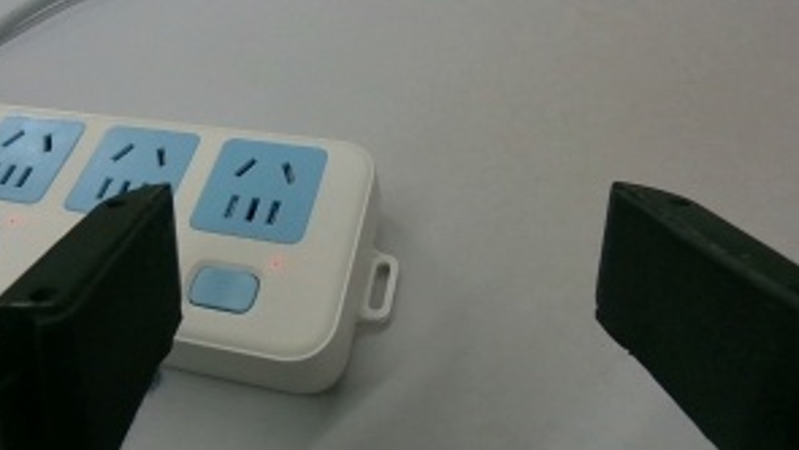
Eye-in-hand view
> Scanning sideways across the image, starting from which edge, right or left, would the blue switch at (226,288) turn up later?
Right.
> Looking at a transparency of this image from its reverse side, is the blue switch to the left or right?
Right.
